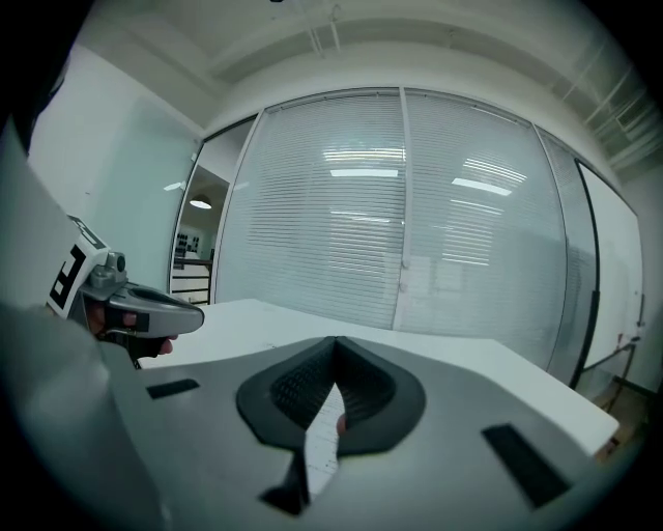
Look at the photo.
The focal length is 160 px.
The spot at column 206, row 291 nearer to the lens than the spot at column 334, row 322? No.
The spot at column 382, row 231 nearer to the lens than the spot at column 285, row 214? Yes.
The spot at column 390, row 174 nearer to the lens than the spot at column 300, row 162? Yes.
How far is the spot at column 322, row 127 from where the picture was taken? Its depth is about 0.817 metres.
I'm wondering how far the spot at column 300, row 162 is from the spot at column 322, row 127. About 0.301 metres.
